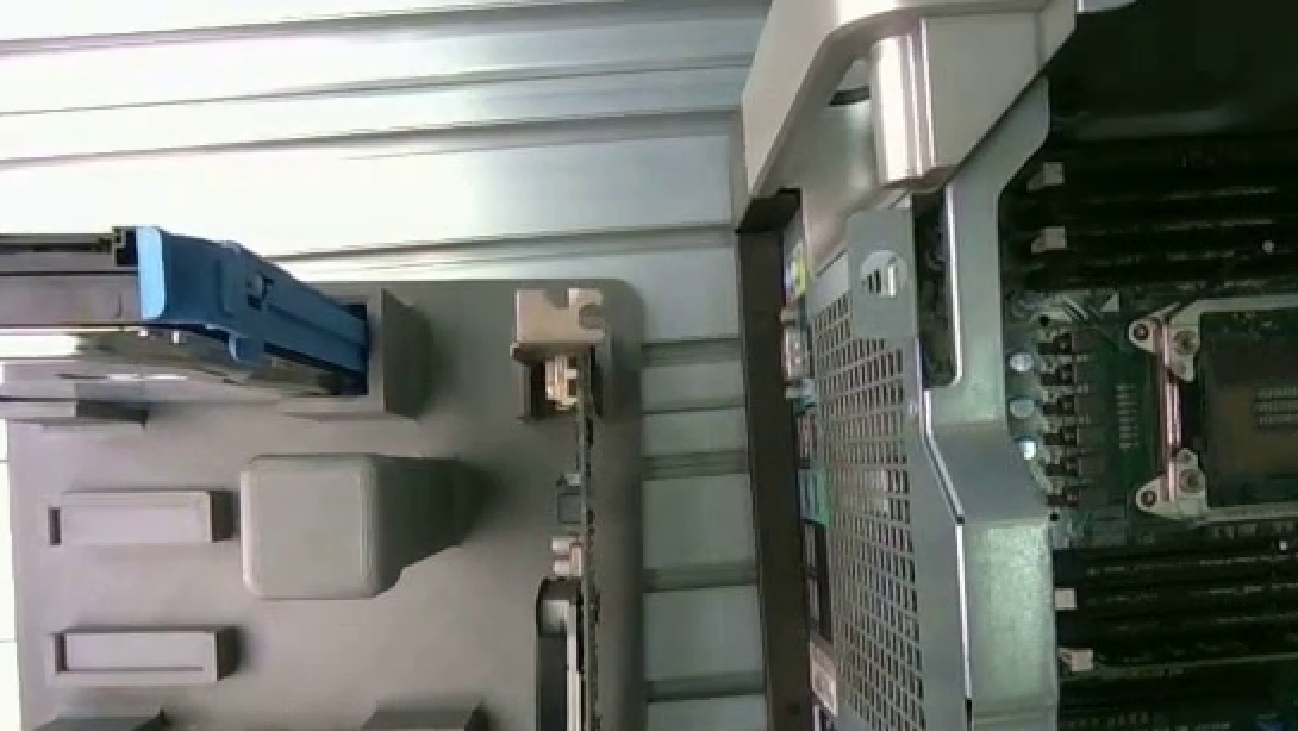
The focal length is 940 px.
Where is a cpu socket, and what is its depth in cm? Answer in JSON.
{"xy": [1277, 389], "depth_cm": 31.4}
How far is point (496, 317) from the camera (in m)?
0.323
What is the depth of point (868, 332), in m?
0.177
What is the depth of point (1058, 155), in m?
0.303
